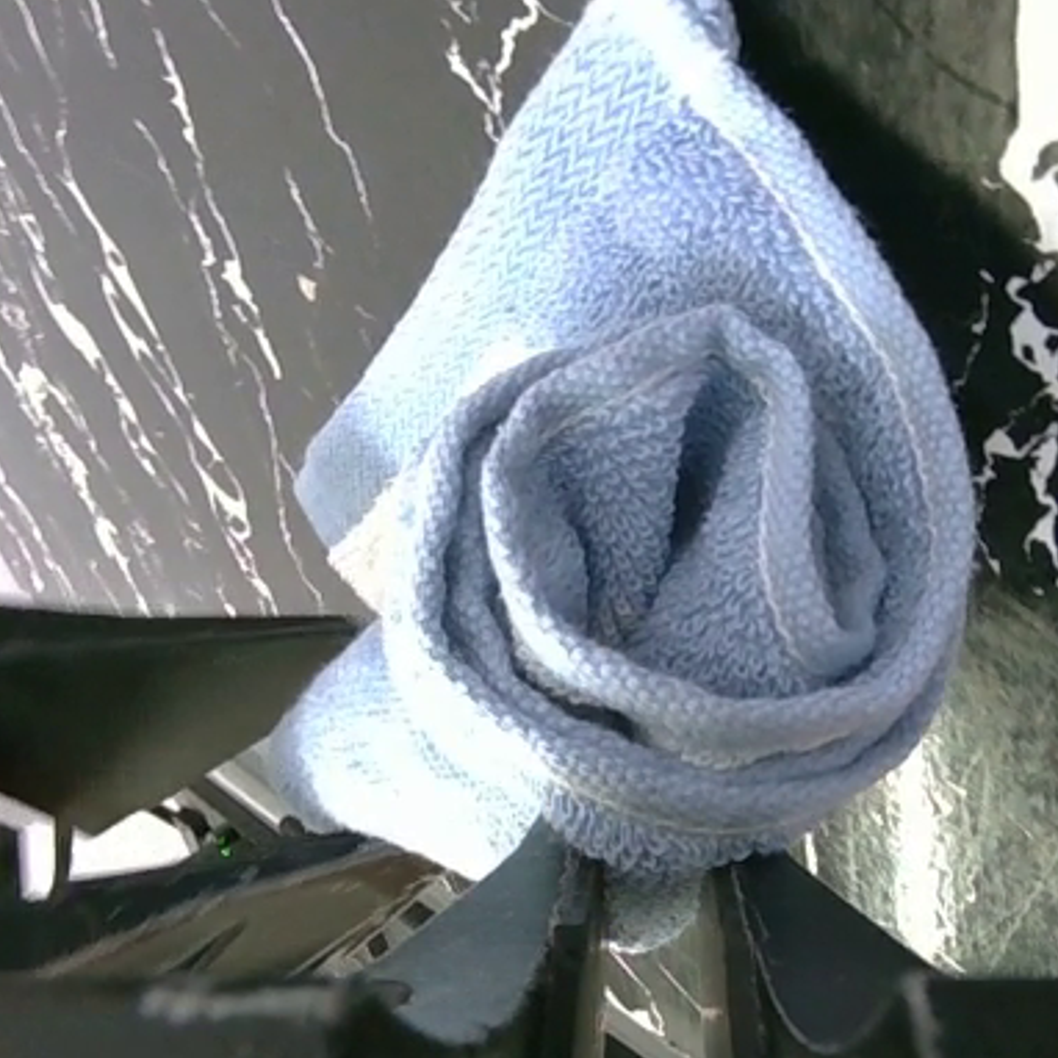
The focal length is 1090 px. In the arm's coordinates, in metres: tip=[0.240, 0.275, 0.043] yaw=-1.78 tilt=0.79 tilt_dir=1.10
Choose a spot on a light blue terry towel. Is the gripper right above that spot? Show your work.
Light blue terry towel: at (641, 486)
Going straight down, the gripper lands at: (806, 675)
Error right in the image ≈ 0.003 m
Error up in the image ≈ 0.051 m
Image right, in the arm's axes = (cos(yaw), sin(yaw)) = (cos(-1.78), sin(-1.78)) = (-0.208, -0.978)
Image up, in the arm's axes = (-sin(yaw), cos(yaw)) = (0.978, -0.208)
Move = error right × image right + error up × image up = 0.003 × (-0.208, -0.978) + 0.051 × (0.978, -0.208) = (0.049, -0.014) m
Goal = tip + move = (0.240, 0.275) + (0.049, -0.014) = (0.289, 0.261) m
Distance to move = √(0.049² + (-0.014)²) = 0.051 m
Lined up (within 0.02 m)? 0.051 ≥ 0.02, so no
